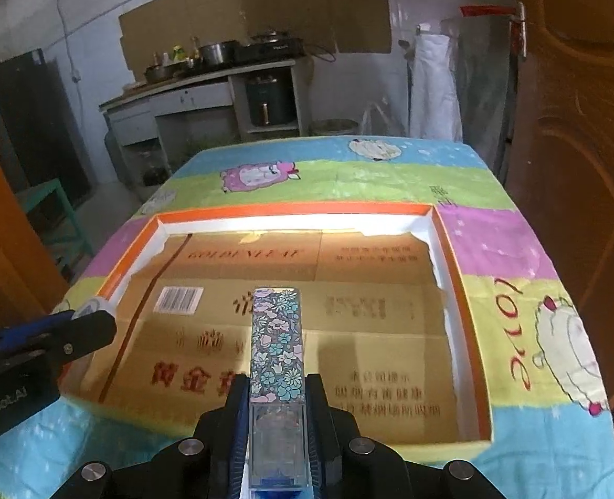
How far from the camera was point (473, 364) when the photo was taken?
0.560ft

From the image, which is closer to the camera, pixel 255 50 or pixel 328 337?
pixel 328 337

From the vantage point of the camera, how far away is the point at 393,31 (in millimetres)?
1617

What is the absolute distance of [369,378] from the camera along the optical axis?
0.195 metres

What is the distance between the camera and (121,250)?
35.1 cm

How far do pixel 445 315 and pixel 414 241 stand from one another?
0.094 m

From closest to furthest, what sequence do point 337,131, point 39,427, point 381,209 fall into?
point 39,427
point 381,209
point 337,131

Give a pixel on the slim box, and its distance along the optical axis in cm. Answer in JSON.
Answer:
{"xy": [276, 345], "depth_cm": 11.6}

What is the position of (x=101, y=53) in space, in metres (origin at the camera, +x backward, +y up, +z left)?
(-1.807, 1.617, 1.508)

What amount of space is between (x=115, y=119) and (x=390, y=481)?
2152 millimetres

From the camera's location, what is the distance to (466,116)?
1379 millimetres

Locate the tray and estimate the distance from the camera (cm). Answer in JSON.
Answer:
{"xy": [469, 329], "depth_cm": 18.8}

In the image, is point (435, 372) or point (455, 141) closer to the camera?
point (435, 372)

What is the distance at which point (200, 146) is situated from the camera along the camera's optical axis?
76.68 inches

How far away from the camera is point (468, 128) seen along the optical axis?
4.550 feet

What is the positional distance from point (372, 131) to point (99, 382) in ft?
4.261

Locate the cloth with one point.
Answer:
(541, 491)

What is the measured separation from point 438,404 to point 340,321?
0.093 meters

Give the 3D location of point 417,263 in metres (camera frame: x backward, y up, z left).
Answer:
(-0.276, -0.010, -0.098)

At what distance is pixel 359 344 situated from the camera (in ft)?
0.707
